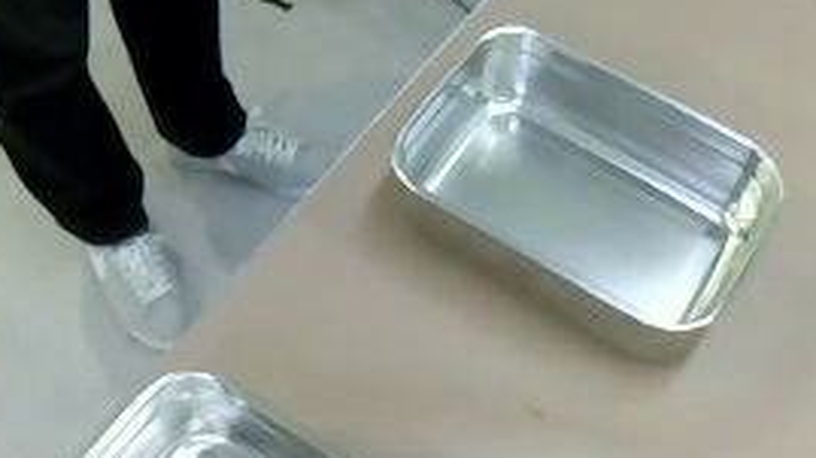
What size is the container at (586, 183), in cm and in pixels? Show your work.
True span ≈ 18.7 cm
Edge pixels: (435, 93), (739, 276)
Apparent span = sqrt((739 - 435)^2 + (276 - 93)^2) = 355 px
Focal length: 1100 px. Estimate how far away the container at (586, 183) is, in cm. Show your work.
Distance = focal length * true span / apparent span = 1100 * 18.7 / 355 = 57.9 cm
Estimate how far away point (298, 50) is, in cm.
183.3
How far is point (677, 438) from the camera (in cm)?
53.5
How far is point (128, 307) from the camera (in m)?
1.545
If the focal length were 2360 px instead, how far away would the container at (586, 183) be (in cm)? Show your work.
Distance = focal length * true span / apparent span = 2360 * 18.7 / 355 = 124.3 cm
